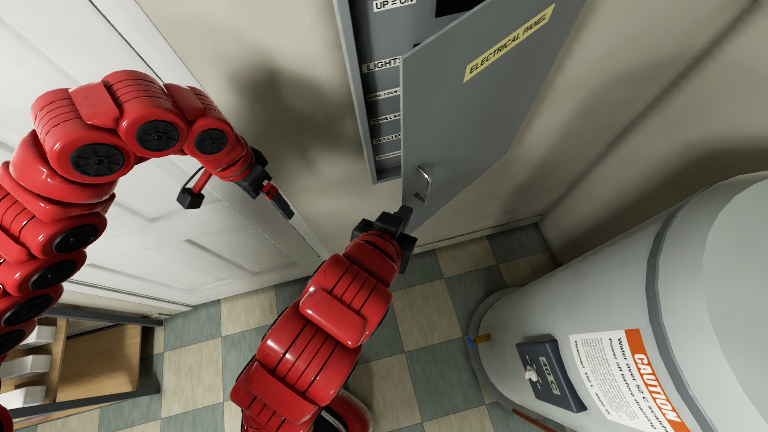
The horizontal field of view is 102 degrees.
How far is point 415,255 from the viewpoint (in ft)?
5.806

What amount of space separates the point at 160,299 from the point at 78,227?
4.656 feet

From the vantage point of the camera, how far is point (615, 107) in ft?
3.022

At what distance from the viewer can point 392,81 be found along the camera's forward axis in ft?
1.806

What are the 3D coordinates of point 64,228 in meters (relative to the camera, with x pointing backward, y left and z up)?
(-0.334, 0.342, -0.013)

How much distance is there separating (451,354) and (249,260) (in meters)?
1.066

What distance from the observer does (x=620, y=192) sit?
1162 millimetres

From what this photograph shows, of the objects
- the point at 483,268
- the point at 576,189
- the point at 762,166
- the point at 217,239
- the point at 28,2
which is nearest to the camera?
the point at 28,2

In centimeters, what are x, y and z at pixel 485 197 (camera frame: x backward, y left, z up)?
(-130.4, -42.5, 7.7)

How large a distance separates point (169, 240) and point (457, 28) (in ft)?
3.551

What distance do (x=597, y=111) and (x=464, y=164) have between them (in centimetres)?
58.2

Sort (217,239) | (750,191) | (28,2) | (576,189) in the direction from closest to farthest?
(28,2) < (750,191) < (217,239) < (576,189)

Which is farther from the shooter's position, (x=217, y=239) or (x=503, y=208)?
(x=503, y=208)

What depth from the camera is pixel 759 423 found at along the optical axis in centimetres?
34.8

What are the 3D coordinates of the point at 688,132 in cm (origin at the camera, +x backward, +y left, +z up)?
(-87.7, -85.7, 23.5)

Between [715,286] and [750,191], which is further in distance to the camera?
[750,191]

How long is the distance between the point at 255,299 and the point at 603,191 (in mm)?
1750

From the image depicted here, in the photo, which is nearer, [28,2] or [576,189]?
[28,2]

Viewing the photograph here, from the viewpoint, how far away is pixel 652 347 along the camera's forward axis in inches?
17.57

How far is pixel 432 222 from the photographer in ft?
4.654

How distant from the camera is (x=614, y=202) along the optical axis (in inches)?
47.34

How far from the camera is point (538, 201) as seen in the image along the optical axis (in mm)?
1517

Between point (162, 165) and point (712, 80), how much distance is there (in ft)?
4.466
